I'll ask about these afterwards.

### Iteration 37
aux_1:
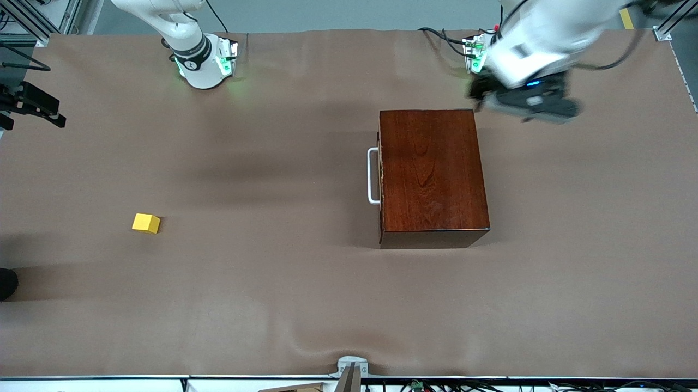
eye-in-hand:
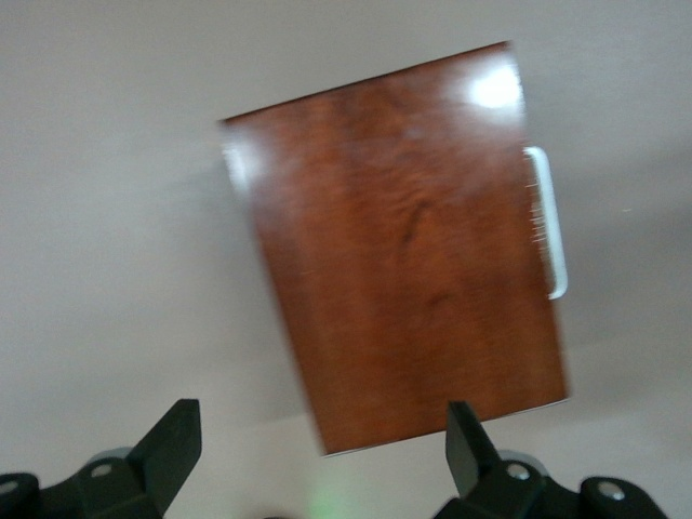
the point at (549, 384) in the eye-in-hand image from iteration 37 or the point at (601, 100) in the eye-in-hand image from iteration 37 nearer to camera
The point at (549, 384) in the eye-in-hand image from iteration 37


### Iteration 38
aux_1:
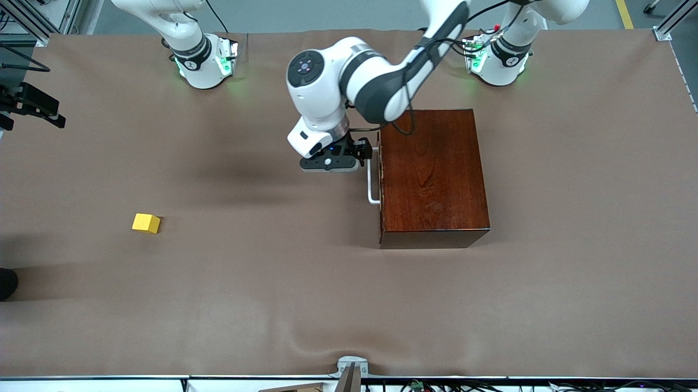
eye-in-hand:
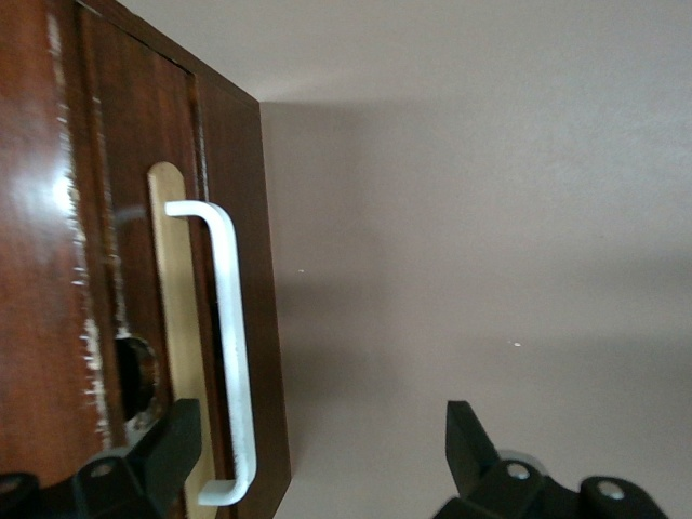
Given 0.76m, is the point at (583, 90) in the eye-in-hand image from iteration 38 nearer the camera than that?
Yep

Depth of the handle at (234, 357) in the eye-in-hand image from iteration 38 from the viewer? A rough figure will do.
0.21m

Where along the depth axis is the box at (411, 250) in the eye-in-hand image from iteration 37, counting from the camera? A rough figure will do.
0.39m

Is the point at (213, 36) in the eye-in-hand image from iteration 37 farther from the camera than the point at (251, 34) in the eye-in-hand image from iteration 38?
Yep

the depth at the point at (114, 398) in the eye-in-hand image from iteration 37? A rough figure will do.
0.65m

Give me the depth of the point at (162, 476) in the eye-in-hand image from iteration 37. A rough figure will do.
0.12m

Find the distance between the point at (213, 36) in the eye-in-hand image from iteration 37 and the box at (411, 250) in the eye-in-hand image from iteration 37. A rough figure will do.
0.40m

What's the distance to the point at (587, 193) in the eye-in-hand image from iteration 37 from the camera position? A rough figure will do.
0.58m

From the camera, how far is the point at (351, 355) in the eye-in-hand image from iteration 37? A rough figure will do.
0.41m

